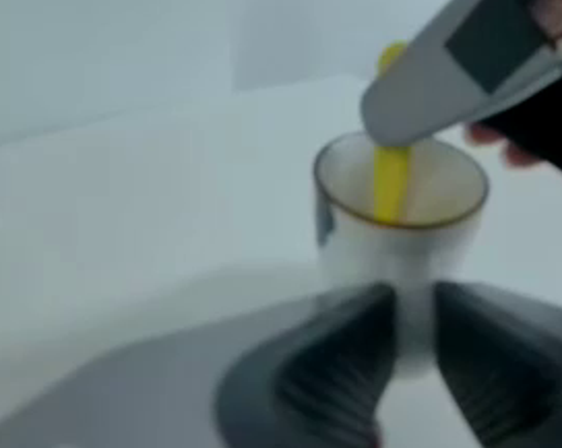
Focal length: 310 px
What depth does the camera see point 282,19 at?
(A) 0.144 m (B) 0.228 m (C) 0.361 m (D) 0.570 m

D

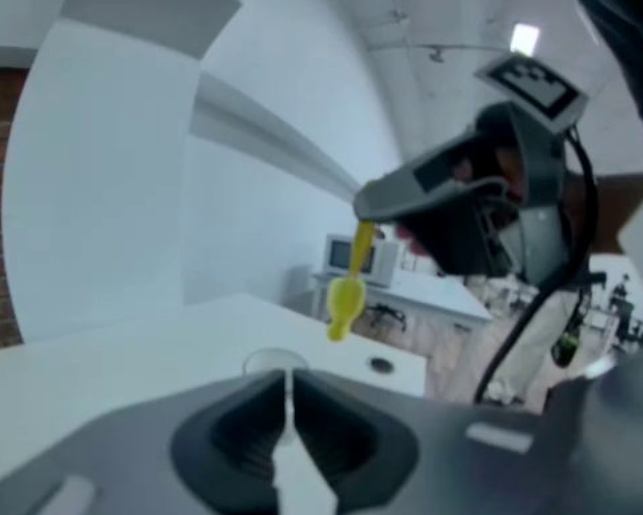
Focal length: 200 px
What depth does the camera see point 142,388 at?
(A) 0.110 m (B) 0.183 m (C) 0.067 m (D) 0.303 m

B

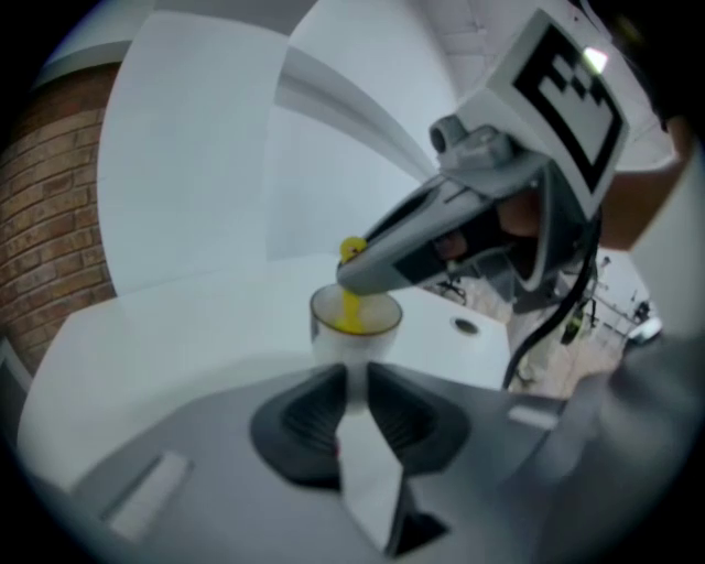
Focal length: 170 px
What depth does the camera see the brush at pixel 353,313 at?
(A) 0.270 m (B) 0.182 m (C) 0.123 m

C

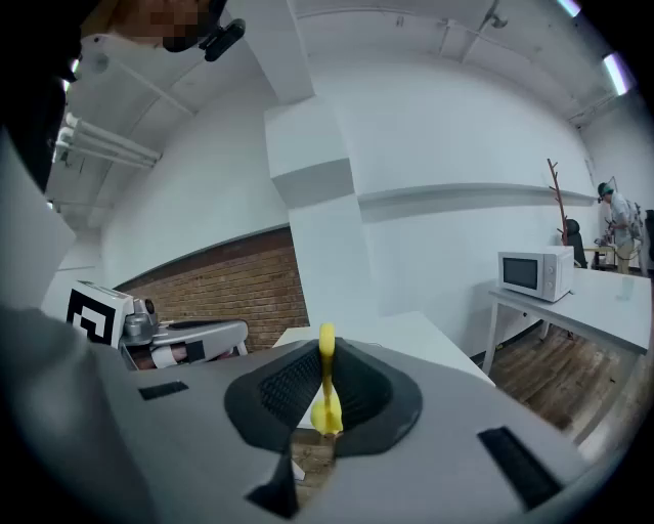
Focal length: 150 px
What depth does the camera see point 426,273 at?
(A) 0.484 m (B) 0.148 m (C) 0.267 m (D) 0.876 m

D

